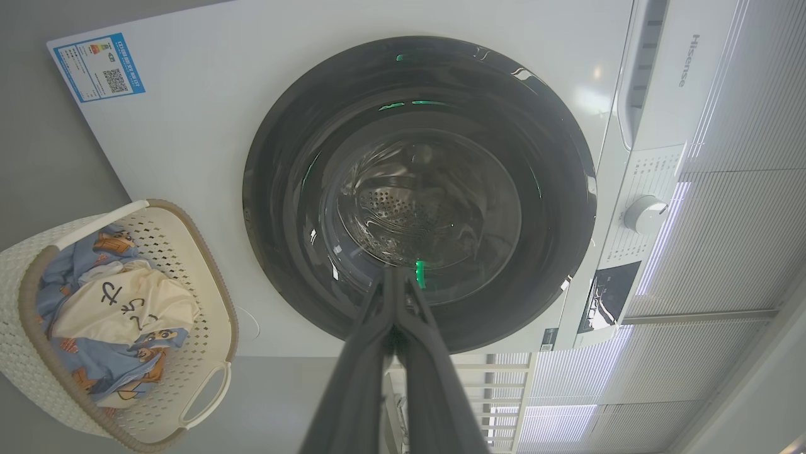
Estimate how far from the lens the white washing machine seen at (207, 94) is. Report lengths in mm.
Close to 374 millimeters.
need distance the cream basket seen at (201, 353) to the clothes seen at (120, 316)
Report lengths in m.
Roughly 0.150 meters.
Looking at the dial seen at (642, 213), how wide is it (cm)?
Best guess: 5.2 centimeters.
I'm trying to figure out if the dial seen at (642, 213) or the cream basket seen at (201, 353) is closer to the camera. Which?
Looks like the dial.
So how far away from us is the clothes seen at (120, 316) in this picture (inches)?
It's roughly 15.4 inches from the lens.
